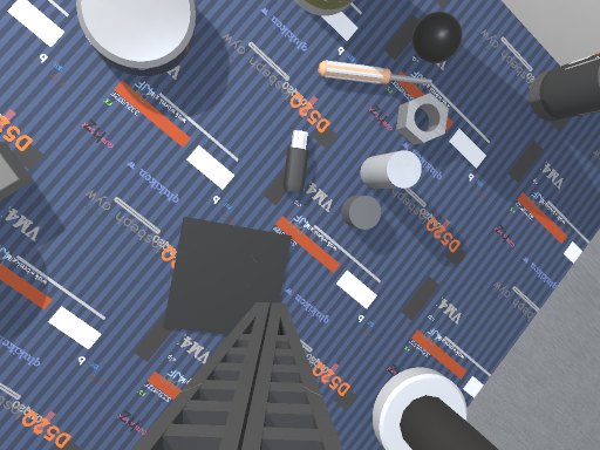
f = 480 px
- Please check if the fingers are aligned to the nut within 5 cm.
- No.
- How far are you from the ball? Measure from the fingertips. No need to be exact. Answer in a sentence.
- The distance separating the ball from the fingertips is 34 cm.
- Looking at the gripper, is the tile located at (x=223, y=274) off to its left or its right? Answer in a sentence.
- The side of the gripper that the tile located at (x=223, y=274) is on is the left.
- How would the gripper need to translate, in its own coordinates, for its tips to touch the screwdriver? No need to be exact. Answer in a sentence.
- In the end effector's own frame, reaching the screwdriver takes a move of 6 cm right, 8 cm up and 31 cm forward.
